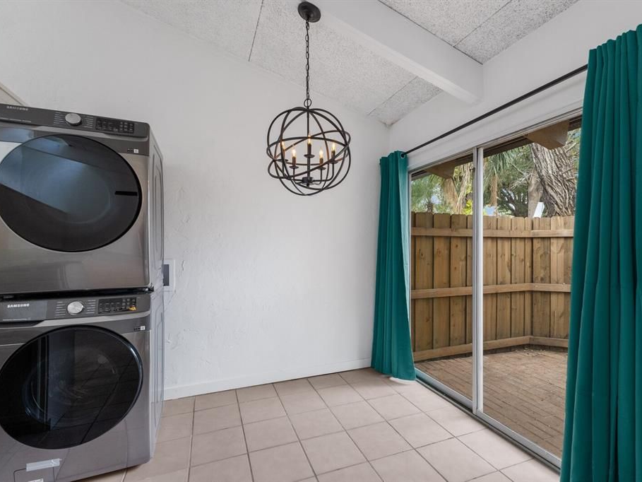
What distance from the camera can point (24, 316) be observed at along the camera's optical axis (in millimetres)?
1637

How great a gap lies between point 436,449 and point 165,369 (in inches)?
82.4

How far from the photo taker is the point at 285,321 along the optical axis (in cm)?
309

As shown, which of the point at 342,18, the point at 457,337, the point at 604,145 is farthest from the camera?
the point at 457,337

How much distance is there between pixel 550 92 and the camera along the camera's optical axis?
1787mm

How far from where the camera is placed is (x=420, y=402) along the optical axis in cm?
265

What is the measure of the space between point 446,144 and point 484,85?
518 mm

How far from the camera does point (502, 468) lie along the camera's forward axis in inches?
72.9

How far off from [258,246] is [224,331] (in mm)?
785

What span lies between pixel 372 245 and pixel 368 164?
32.3 inches

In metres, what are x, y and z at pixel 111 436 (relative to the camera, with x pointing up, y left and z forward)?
(-1.04, 1.11, 1.81)

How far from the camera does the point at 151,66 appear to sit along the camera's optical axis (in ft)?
8.78

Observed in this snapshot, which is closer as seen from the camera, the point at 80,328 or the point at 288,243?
the point at 80,328

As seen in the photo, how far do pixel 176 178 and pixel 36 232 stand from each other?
1172 mm

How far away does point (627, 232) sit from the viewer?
1.32 m

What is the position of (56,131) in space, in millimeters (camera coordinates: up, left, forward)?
(554, 1333, 1727)

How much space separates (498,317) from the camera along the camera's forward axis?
238cm

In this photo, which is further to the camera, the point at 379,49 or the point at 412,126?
the point at 412,126

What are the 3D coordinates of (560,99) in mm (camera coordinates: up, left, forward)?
(756, -1279, 1745)

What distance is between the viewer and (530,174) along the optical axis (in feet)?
6.79

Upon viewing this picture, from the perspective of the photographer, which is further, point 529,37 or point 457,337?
point 457,337

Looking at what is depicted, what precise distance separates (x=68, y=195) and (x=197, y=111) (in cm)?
137

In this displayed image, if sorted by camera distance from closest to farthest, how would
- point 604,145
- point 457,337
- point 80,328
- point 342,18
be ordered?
point 604,145, point 80,328, point 342,18, point 457,337
